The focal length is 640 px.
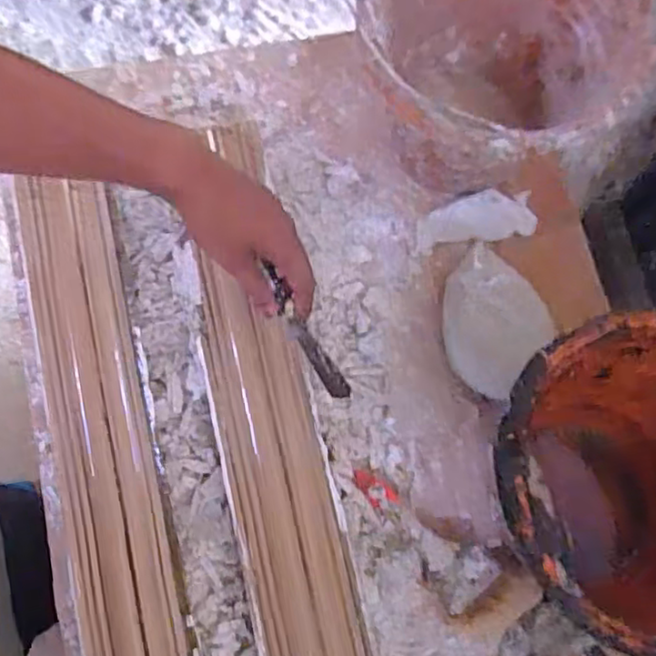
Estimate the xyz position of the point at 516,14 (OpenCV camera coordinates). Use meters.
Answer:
(0.181, -0.304, 0.716)

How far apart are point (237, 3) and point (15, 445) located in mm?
1306

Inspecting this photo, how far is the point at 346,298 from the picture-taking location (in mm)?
679

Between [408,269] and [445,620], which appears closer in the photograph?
[445,620]

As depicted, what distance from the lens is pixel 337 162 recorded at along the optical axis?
2.385 feet

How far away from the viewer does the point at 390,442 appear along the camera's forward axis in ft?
2.083

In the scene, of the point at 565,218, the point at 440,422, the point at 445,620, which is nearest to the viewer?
the point at 445,620

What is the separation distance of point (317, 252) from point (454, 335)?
170 mm

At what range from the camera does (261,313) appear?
0.573 meters

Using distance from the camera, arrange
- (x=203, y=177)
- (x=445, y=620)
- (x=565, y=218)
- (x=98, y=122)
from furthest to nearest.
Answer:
(x=565, y=218)
(x=445, y=620)
(x=203, y=177)
(x=98, y=122)

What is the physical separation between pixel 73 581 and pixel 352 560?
254 mm

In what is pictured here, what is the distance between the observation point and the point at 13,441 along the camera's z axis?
4.388ft

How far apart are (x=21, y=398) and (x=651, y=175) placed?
132.7 cm

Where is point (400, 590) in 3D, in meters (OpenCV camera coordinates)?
(0.068, 0.247, 0.582)

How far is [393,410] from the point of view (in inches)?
25.44

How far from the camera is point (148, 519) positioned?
553 mm

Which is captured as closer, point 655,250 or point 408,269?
point 408,269

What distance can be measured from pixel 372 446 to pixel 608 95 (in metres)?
0.368

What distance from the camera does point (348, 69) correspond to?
2.549 ft

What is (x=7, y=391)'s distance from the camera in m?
1.378

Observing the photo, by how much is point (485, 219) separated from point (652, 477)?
30.6cm

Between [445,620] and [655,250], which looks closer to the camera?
[445,620]

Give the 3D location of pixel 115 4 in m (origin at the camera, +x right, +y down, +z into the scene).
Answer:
(-0.574, -0.846, 1.793)
